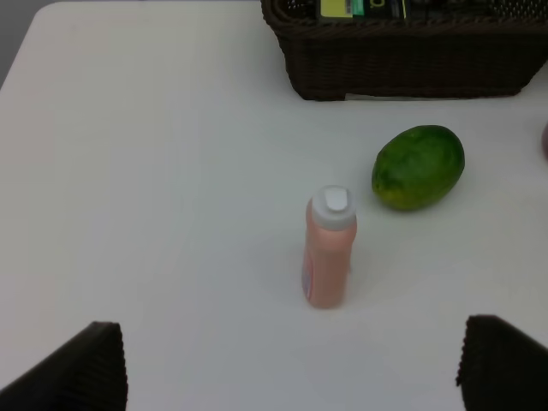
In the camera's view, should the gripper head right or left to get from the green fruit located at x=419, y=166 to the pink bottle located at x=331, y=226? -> left
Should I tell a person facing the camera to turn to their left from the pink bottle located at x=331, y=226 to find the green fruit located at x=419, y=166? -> yes
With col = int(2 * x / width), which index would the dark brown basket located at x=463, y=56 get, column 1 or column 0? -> column 1
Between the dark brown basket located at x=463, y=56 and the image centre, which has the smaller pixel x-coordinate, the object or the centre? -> the centre
